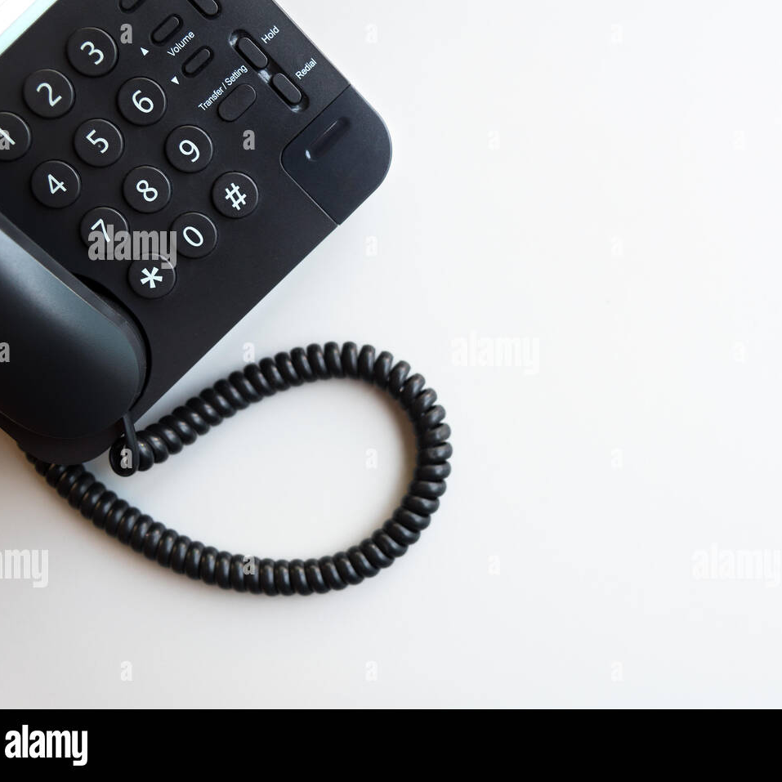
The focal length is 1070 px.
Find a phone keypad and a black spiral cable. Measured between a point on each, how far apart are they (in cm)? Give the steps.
Phone keypad: pixel (113, 147), depth ≈ 45.1 cm
Black spiral cable: pixel (225, 409), depth ≈ 50.6 cm
Offset across the image ≈ 11.7 cm
Depth offset = 50.6 - 45.1 = 5.5 cm
Distance = sqrt(offset across the image^2 + depth offset^2) = sqrt(11.7^2 + 5.5^2) = 12.9 cm
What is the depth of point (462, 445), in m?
0.528
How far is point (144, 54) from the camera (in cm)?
45.2
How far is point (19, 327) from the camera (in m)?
0.422
